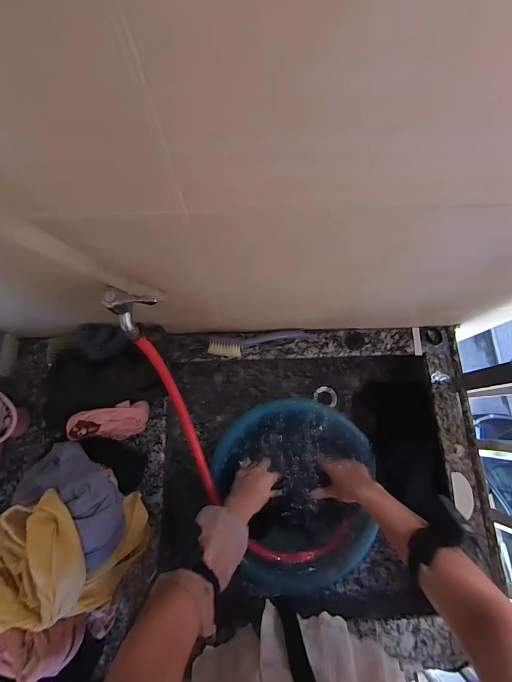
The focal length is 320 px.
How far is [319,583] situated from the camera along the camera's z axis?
27.10 inches

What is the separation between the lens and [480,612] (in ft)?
1.148

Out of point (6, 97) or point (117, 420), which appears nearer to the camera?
point (6, 97)

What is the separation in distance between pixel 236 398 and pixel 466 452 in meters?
0.503

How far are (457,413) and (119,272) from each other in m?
0.668

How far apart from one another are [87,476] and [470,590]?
1.661ft

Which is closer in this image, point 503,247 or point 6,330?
point 503,247

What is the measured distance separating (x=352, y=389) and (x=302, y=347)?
225 mm

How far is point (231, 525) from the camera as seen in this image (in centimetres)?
49.9

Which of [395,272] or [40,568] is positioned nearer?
[40,568]

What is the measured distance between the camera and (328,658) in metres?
0.424

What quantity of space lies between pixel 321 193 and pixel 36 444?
73.9 centimetres

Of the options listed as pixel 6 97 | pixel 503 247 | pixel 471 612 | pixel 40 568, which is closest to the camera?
pixel 6 97

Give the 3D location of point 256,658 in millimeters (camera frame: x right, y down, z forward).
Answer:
(0, 417, 425)

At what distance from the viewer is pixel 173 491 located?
2.470 feet

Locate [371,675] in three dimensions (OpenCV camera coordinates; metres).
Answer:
(0.147, 0.426, 0.412)

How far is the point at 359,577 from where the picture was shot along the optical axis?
2.346ft

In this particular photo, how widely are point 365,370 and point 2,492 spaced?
816 millimetres

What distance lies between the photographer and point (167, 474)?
0.771 m

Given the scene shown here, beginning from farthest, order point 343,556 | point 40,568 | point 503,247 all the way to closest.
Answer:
point 343,556, point 503,247, point 40,568

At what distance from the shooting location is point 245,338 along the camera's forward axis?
0.676m

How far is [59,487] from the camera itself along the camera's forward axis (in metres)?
0.463

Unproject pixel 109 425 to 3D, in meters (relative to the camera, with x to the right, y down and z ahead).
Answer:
(-0.253, 0.147, 0.559)
